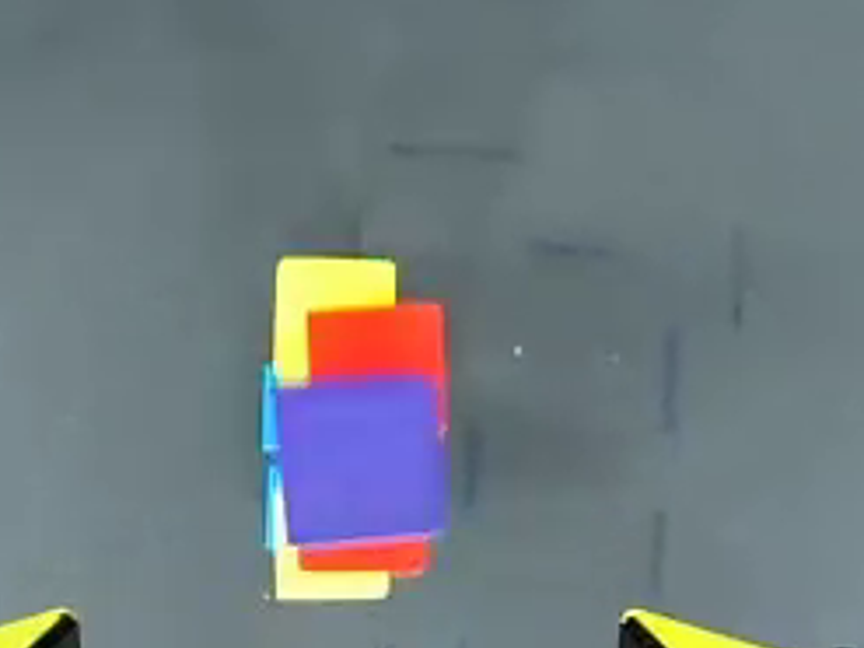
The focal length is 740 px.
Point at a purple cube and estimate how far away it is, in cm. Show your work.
Location: (358, 439)
Opposite edges: (356, 381), (369, 541)
Apparent size = sqrt((369 - 356)^2 + (541 - 381)^2) = 161 px
Actual size ≈ 3.5 cm
Depth = focal length * actual size / apparent size = 740 * 3.5 / 161 = 16.1 cm
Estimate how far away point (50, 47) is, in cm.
26.8
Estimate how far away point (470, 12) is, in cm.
27.7
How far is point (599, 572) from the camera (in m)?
0.290
